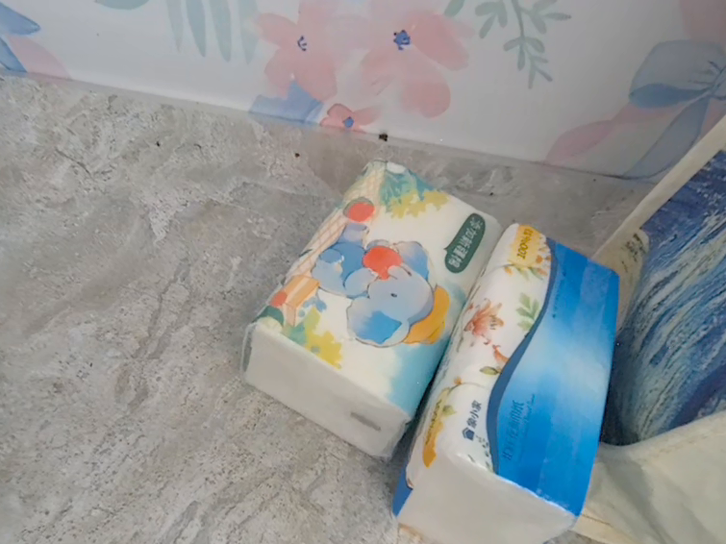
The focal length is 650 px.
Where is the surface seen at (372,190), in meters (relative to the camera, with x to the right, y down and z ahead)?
(0.004, -0.040, 0.375)

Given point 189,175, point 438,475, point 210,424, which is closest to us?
point 438,475

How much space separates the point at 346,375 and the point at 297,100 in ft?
0.812

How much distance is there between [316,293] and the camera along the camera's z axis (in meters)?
0.324

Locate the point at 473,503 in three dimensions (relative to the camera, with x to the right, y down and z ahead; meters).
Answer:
(0.048, 0.096, 0.277)

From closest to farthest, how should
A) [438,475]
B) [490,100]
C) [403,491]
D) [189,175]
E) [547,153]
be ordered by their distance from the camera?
[438,475]
[403,491]
[189,175]
[490,100]
[547,153]

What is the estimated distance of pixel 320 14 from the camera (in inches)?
17.50

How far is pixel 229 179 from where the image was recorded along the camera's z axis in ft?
1.410

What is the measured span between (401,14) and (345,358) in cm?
24.0

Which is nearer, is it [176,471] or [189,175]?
[176,471]

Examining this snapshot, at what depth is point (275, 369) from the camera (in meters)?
0.327

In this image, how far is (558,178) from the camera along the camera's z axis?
0.508m

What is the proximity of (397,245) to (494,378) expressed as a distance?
9.6 cm

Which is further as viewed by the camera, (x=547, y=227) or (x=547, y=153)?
(x=547, y=153)

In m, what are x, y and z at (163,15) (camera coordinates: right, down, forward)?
(-0.132, -0.154, 0.442)

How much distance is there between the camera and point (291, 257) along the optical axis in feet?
1.336

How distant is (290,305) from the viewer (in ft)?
1.046

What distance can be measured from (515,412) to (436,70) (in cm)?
27.2

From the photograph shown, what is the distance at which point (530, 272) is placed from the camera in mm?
324

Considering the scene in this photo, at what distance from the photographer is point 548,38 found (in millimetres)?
465

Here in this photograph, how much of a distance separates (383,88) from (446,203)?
0.139m

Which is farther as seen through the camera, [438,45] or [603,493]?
[438,45]

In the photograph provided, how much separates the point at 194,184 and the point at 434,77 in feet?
0.606
